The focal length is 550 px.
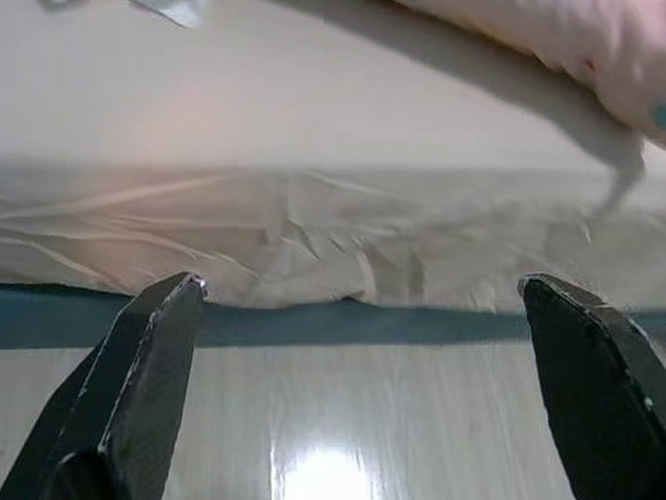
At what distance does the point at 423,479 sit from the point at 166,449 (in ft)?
2.51

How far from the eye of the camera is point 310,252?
547mm

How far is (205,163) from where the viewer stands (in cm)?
45.2

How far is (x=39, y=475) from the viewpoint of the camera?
6.2 cm

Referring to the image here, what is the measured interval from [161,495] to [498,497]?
82.0 cm

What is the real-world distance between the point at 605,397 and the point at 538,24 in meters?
0.42

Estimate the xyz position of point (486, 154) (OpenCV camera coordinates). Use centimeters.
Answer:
(13.7, -8.5, 48.5)

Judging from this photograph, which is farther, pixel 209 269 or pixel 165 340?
pixel 209 269

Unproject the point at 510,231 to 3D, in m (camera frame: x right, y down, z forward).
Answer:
(0.179, -0.018, 0.551)

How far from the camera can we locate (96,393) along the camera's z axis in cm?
7.2

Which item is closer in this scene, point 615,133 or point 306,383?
point 615,133

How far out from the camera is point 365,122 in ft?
1.57

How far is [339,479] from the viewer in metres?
0.75

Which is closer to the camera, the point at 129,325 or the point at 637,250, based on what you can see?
the point at 129,325

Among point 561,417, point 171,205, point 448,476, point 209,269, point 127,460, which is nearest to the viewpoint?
point 127,460

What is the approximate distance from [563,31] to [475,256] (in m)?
0.24

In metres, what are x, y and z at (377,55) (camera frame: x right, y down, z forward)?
(0.042, -0.184, 0.509)

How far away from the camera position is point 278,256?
0.55 m

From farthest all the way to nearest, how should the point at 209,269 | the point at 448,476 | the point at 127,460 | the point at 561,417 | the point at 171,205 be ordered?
the point at 448,476
the point at 209,269
the point at 171,205
the point at 561,417
the point at 127,460

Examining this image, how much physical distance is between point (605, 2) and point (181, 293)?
440 millimetres

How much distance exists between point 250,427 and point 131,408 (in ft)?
2.39

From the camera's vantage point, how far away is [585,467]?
0.08 metres

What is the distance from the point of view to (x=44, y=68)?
456 millimetres
